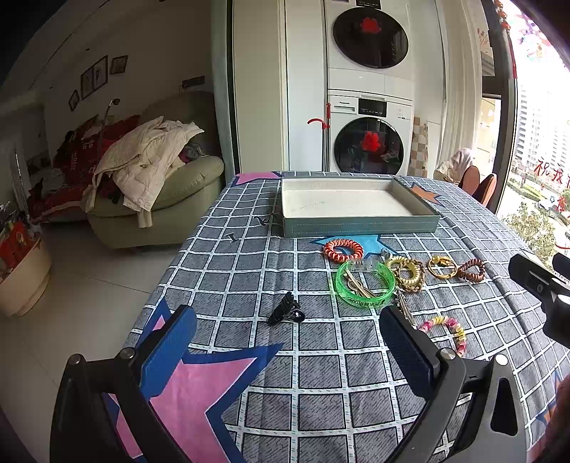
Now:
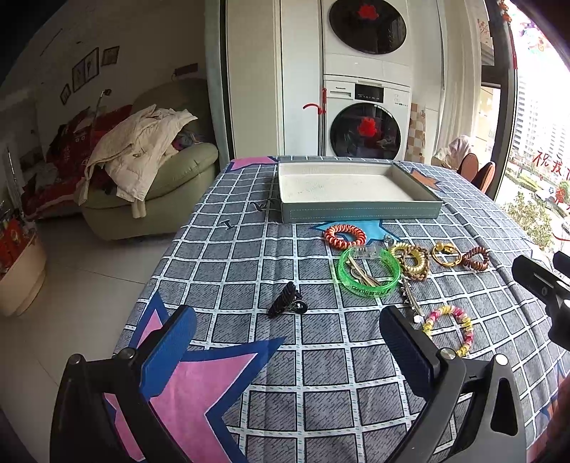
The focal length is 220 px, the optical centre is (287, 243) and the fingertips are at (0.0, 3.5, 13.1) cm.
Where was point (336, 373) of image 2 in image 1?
[330, 378]
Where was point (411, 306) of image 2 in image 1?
[405, 316]
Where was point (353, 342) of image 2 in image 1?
[347, 349]
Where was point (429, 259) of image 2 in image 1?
[424, 272]
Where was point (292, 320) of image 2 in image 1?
[290, 328]
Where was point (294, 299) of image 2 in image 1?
[293, 308]
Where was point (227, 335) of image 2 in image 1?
[228, 341]
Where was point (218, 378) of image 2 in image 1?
[218, 380]
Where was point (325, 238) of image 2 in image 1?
[324, 251]
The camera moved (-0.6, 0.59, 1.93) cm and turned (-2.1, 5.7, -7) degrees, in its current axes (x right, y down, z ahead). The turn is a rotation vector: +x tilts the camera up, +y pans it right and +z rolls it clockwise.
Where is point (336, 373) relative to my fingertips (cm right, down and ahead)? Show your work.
In image 1: (330, 378)
Lens distortion: too large to triangulate
Depth: about 15.9 cm
Right of the camera: about 4.2 cm
Down from the camera: about 11.0 cm
Offset = (right, down, depth) - fingertips = (4.2, 11.0, 15.9) - (0.0, 3.5, 13.1) = (4.2, 7.5, 2.8) cm
Would the fingertips close on that exact spot? no
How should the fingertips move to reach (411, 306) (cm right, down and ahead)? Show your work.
In image 1: (405, 316)
Lens distortion: too large to triangulate
Depth: about 20.4 cm
Right of the camera: about 13.4 cm
Down from the camera: about 6.8 cm
Offset = (right, down, depth) - fingertips = (13.4, 6.8, 20.4) - (0.0, 3.5, 13.1) = (13.4, 3.3, 7.3) cm
Would the fingertips close on that exact spot? no
